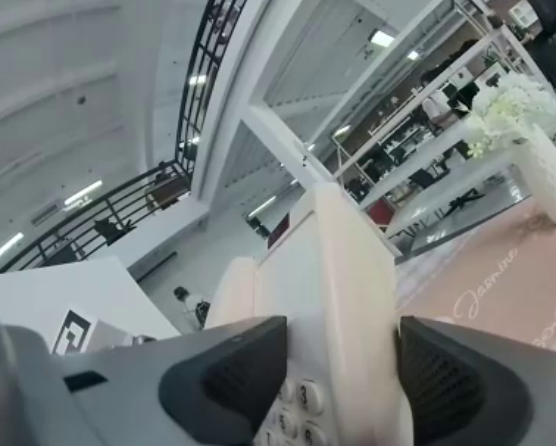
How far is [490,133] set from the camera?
177 mm

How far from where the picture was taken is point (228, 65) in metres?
1.967

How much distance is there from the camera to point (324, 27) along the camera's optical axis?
203.8cm

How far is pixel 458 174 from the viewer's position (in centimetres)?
155.8

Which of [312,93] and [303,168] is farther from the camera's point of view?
[312,93]

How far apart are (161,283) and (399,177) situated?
433.3 centimetres

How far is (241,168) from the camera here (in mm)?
4292

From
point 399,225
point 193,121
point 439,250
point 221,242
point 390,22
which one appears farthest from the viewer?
point 221,242

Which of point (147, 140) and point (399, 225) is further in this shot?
point (147, 140)

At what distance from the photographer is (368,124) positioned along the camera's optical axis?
5234 millimetres

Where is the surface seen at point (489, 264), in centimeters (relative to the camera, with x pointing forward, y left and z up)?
(28.9, -38.2, -8.7)

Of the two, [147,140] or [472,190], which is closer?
[472,190]

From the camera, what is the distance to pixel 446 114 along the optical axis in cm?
175.7

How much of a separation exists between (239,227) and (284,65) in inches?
136.57

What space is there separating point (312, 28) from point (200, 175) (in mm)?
2592

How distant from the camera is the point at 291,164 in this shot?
2246mm

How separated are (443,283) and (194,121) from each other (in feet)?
12.543

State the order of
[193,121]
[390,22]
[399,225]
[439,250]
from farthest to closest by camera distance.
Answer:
[193,121], [390,22], [399,225], [439,250]

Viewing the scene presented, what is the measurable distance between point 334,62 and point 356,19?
2.535ft

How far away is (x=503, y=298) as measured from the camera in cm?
21.9

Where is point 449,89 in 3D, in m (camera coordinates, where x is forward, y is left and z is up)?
(3.858, -4.079, 3.423)

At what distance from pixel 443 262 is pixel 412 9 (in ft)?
13.602

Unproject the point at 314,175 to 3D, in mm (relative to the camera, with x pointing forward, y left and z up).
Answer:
(2146, -343, 465)
